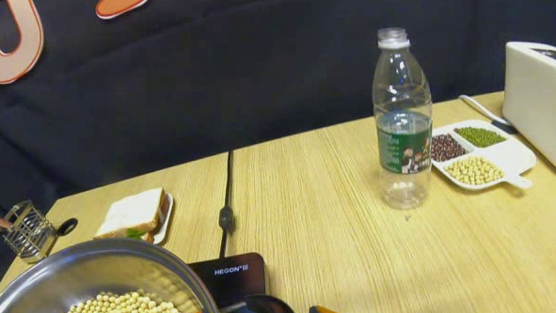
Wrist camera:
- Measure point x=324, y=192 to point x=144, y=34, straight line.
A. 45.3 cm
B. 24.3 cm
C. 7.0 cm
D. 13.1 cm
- A
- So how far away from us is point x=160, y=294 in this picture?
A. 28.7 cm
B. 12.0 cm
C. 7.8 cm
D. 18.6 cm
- D
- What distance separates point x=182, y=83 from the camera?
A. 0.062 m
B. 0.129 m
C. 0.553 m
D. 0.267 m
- C
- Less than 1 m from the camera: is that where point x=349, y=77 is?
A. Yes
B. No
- A
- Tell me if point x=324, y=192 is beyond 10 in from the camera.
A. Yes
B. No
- A
